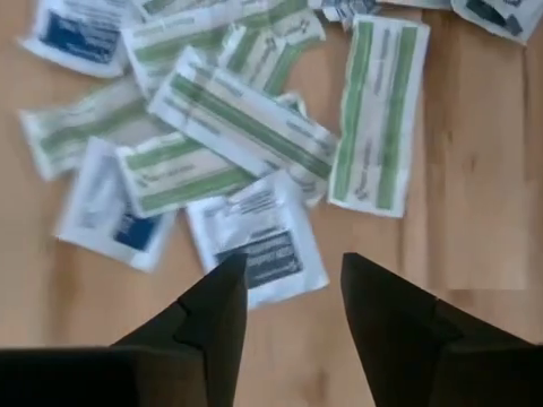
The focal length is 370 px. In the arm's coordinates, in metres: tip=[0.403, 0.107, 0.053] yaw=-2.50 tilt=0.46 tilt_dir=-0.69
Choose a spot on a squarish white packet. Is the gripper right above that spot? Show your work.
Squarish white packet: pixel (257, 236)
Spot straight below the gripper: (301, 255)
Gap right in the image ≈ -0.019 m
Gap up in the image ≈ 0.008 m
Image right, in the arm's axes = (cos(yaw), sin(yaw)) = (cos(-2.50), sin(-2.50)) = (-0.801, -0.598)
Image up, in the arm's axes = (-sin(yaw), cos(yaw)) = (0.598, -0.801)
Move = gap right × image right + gap up × image up = -0.019 × (-0.801, -0.598) + 0.008 × (0.598, -0.801) = (0.020, 0.005) m
Target = tip + move = (0.403, 0.107) + (0.020, 0.005) = (0.423, 0.112) m
Distance to move = √(0.020² + 0.005²) = 0.021 m
Lined up (within 0.02 m)? 0.021 ≥ 0.02, so no
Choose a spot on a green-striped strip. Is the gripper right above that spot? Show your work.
Green-striped strip: pixel (240, 126)
Spot straight below the gripper: (301, 255)
Gap right in the image ≈ -0.028 m
Gap up in the image ≈ 0.060 m
Image right, in the arm's axes = (cos(yaw), sin(yaw)) = (cos(-2.50), sin(-2.50)) = (-0.801, -0.598)
Image up, in the arm's axes = (-sin(yaw), cos(yaw)) = (0.598, -0.801)
Move = gap right × image right + gap up × image up = -0.028 × (-0.801, -0.598) + 0.060 × (0.598, -0.801) = (0.058, -0.031) m
Target = tip + move = (0.403, 0.107) + (0.058, -0.031) = (0.461, 0.076) m
Distance to move = √(0.058² + (-0.031)²) = 0.066 m
Lined up (within 0.02 m)? 0.066 ≥ 0.02, so no
